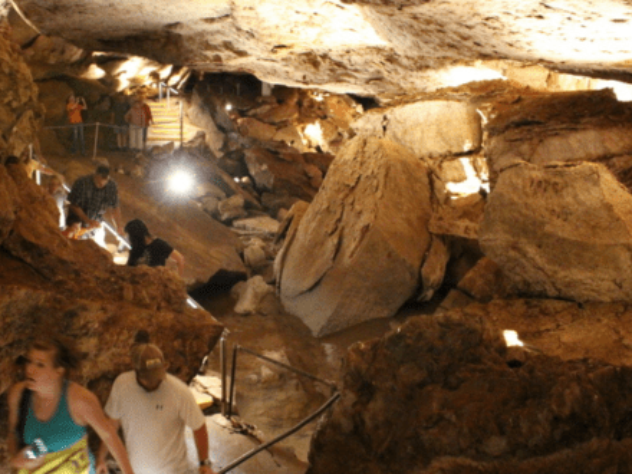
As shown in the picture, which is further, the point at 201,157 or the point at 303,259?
the point at 201,157

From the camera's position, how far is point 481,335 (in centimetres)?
378

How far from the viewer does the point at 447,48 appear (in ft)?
26.8

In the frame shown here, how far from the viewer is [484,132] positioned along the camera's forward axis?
1051cm

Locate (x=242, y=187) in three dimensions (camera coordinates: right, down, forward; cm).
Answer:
(-209, -140, 1726)

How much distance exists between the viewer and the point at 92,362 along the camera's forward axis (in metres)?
4.32

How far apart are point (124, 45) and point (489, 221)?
6.86 metres

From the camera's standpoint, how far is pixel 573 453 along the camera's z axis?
3267 millimetres

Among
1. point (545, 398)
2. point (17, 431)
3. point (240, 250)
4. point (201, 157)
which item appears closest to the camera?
point (17, 431)

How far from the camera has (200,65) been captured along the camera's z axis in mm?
11508

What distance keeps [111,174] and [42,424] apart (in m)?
10.7

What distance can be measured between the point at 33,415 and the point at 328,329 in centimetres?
698

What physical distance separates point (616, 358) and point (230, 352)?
489 centimetres

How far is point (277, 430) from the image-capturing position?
24.0 feet

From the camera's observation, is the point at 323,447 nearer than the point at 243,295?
Yes

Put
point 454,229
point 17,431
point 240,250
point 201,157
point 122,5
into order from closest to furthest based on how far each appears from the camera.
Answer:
point 17,431 < point 122,5 < point 454,229 < point 240,250 < point 201,157

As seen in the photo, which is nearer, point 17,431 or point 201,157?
point 17,431

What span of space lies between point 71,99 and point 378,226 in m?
7.53

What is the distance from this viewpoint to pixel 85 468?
9.44ft

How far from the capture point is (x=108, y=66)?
14077mm

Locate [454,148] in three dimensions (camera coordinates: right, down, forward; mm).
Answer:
(2351, -1505, 10684)

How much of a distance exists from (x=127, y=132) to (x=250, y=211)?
3676 mm

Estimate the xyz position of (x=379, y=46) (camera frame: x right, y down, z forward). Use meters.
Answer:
(0.92, -2.77, 9.05)
